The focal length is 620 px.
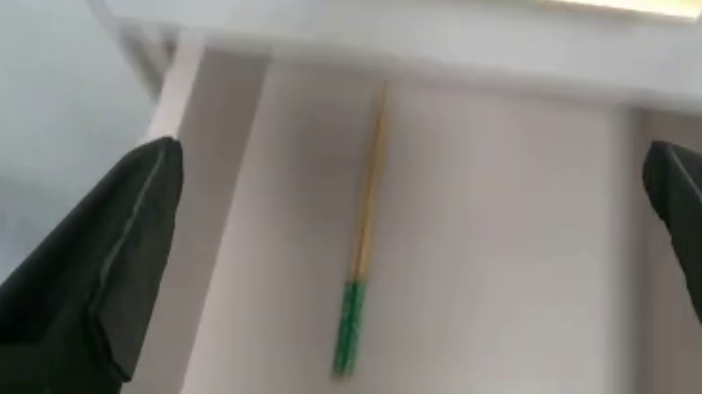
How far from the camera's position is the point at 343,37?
0.265 metres

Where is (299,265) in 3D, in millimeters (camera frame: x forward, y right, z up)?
(468, -38, -51)

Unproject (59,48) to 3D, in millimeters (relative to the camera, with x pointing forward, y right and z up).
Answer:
(320, -149, 76)

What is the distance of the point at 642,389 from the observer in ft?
1.397

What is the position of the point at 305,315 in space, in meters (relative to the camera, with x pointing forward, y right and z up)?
(0.457, -0.033, -0.086)

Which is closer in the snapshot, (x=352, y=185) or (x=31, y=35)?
(x=31, y=35)

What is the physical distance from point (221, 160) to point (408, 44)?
217 mm

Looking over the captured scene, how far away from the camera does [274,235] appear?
0.474 metres

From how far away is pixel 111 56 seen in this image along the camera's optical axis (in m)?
0.317

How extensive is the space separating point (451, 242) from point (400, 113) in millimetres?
112

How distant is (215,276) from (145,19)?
0.743 ft

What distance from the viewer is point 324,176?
48.8cm

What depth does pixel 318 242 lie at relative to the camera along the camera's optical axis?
473mm

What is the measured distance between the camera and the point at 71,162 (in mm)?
468

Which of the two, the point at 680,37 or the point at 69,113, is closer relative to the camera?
the point at 680,37

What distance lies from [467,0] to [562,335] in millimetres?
291

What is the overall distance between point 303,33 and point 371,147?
0.230 meters

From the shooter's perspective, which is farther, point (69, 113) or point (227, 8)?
point (69, 113)

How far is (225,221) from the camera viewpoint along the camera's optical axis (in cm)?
46.7

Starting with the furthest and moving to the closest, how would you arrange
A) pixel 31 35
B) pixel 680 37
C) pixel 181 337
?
pixel 181 337
pixel 31 35
pixel 680 37

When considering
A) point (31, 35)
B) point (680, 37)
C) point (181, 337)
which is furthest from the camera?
point (181, 337)

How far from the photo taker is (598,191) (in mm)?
470

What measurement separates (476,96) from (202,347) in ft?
0.928
